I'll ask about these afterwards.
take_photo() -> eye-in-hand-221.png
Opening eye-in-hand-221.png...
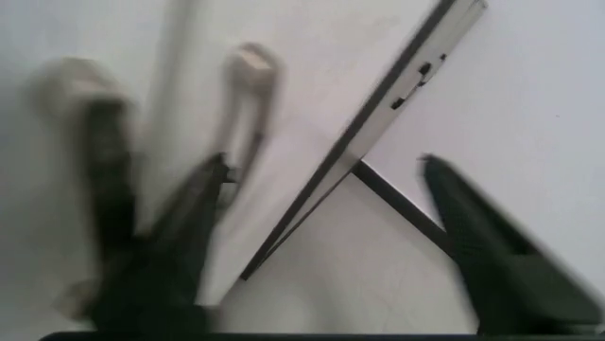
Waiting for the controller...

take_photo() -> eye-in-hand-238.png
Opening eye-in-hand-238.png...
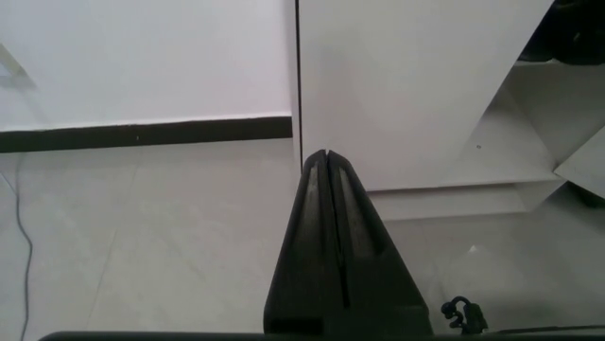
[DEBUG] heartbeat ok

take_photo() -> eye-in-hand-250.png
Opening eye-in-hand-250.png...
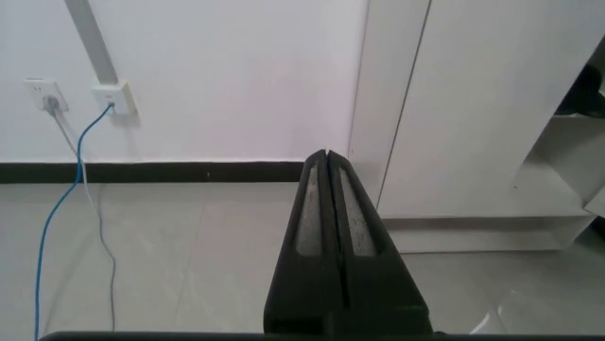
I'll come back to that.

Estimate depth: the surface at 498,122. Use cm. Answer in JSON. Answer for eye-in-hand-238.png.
{"value_cm": 59.9}
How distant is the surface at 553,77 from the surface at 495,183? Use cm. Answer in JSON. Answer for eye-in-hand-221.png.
{"value_cm": 40.5}
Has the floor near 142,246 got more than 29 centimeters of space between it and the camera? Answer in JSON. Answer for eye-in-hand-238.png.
{"value": true}
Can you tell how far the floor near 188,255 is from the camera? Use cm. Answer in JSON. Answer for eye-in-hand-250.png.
{"value_cm": 68.8}
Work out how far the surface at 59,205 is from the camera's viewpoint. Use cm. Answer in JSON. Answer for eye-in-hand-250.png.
{"value_cm": 74.2}
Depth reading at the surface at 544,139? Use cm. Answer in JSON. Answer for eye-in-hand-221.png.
{"value_cm": 107.1}
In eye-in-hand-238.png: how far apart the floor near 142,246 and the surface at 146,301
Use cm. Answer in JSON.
{"value_cm": 10.9}
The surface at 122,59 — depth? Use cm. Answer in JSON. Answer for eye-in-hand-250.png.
{"value_cm": 63.9}
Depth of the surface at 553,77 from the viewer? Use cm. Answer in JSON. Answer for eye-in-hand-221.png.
{"value_cm": 99.4}
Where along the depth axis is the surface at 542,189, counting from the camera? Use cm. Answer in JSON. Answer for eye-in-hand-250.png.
{"value_cm": 68.0}
